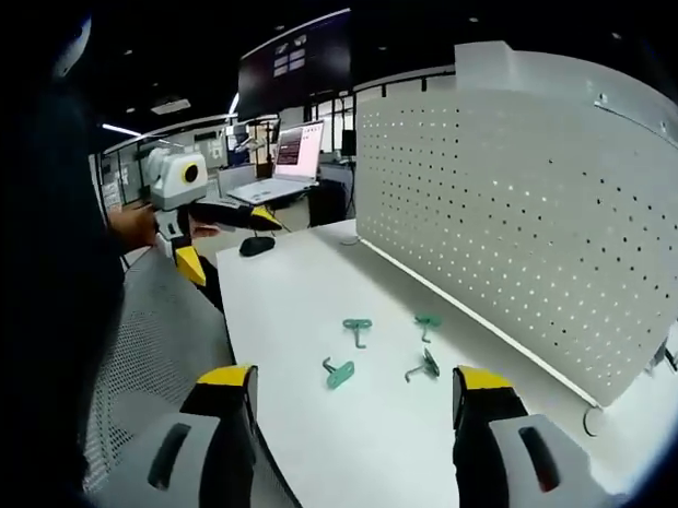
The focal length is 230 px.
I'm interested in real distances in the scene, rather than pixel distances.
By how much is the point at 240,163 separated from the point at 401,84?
3.662m

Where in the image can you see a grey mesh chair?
(151, 342)

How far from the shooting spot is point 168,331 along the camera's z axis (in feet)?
0.745

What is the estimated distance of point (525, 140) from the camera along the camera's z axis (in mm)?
198

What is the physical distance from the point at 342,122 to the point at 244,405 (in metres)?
5.522

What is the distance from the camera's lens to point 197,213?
0.929 feet

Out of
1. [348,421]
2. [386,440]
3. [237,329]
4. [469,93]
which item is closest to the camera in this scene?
[386,440]

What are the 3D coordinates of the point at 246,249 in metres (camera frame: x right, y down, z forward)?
(-0.239, -0.012, 0.567)

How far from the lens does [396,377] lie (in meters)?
0.261

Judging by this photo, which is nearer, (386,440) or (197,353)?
(386,440)

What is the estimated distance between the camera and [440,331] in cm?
32.7

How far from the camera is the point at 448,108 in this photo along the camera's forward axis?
0.286 meters

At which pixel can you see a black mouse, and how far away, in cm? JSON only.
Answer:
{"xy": [255, 246], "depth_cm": 57.6}

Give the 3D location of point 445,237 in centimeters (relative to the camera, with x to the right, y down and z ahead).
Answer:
(18.6, -3.0, 37.4)

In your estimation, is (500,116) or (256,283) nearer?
(500,116)

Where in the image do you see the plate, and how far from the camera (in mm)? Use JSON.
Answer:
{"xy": [512, 233], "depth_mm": 257}

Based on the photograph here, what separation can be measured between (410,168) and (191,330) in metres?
0.462

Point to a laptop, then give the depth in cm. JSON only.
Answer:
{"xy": [280, 167], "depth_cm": 96.4}

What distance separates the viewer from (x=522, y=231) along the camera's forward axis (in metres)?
0.241

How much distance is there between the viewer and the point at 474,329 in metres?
0.322

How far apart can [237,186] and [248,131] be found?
2.024 m
